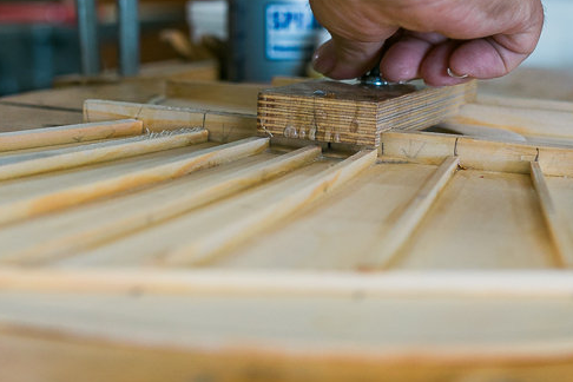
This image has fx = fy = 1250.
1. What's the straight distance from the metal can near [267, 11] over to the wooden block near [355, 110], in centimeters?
around 22.9 cm
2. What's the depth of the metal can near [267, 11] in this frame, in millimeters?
around 764 mm
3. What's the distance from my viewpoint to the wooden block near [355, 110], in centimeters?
around 54.7 cm
